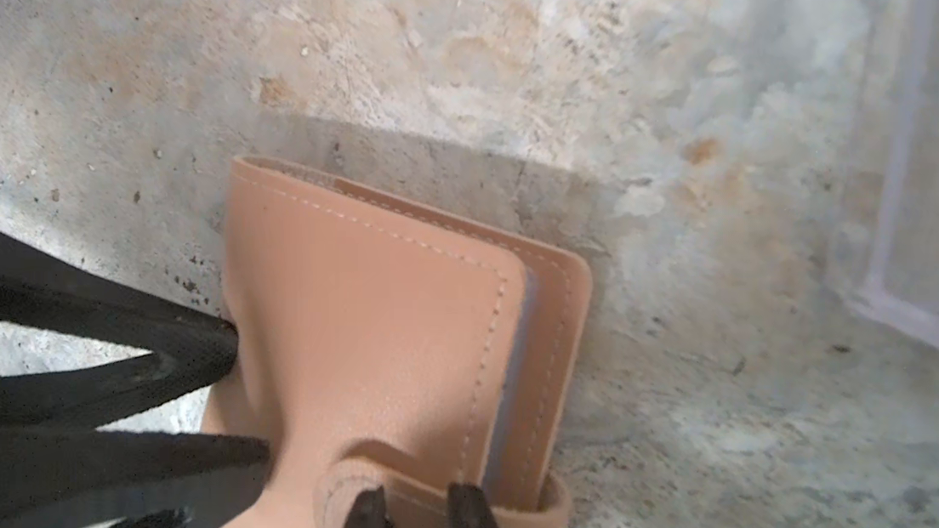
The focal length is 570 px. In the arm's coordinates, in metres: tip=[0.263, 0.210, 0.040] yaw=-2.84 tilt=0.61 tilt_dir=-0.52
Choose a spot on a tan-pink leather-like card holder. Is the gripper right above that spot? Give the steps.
Tan-pink leather-like card holder: at (406, 316)
Spot straight below the gripper: (442, 489)
Offset right in the image: about -0.009 m
Offset up in the image: about 0.027 m
Image right, in the arm's axes = (cos(yaw), sin(yaw)) = (cos(-2.84), sin(-2.84)) = (-0.955, -0.297)
Image up, in the arm's axes = (-sin(yaw), cos(yaw)) = (0.297, -0.955)
Move = offset right * image right + offset up * image up = -0.009 * (-0.955, -0.297) + 0.027 * (0.297, -0.955) = (0.017, -0.023) m
New position = tip + move = (0.263, 0.210) + (0.017, -0.023) = (0.280, 0.187) m
Length of the move = sqrt(0.017^2 + (-0.023)^2) = 0.029 m
Lined up (within 0.02 m)? 0.029 >= 0.02, so no
